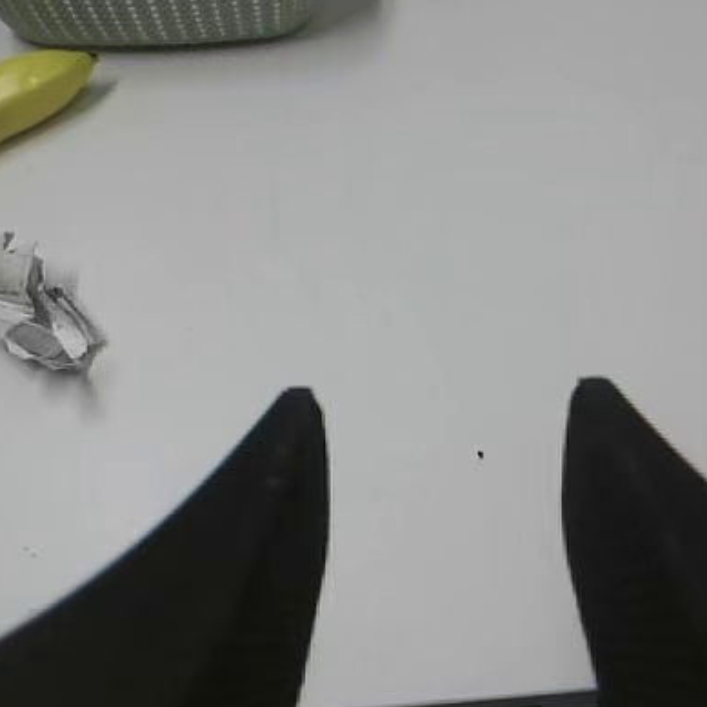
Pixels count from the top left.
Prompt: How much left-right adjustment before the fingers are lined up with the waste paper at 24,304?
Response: Left 18.4 centimetres.

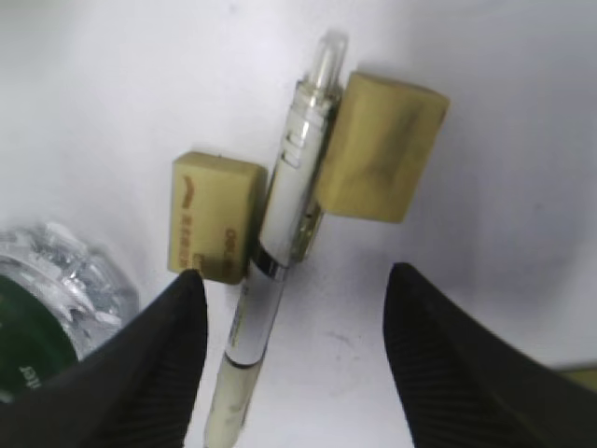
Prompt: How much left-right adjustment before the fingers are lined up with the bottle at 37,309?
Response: Left 6.4 centimetres.

